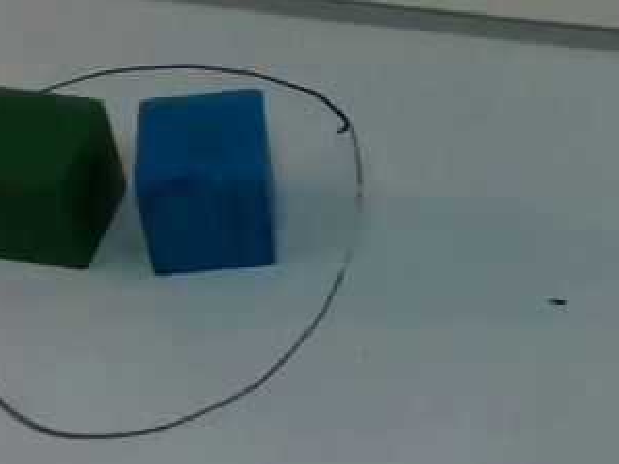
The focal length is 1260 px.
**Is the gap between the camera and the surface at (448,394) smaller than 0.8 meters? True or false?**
True

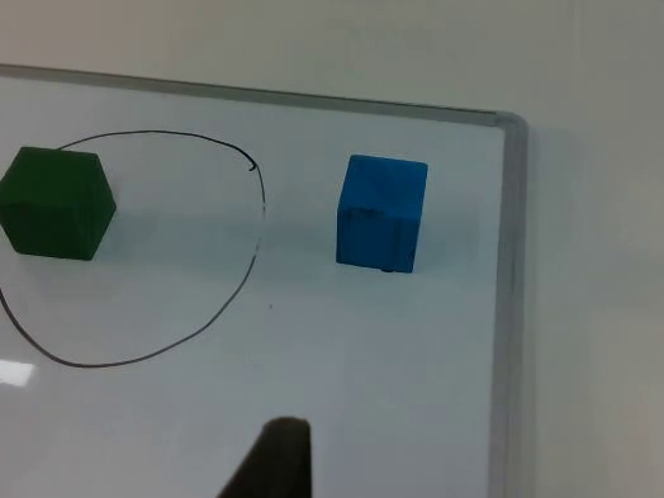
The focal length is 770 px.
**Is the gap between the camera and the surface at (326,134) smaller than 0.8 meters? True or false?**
True

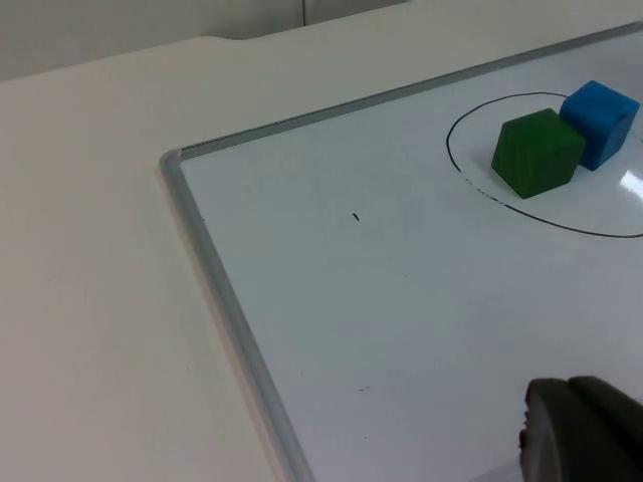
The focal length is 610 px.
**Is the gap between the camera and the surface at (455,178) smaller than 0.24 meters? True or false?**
False

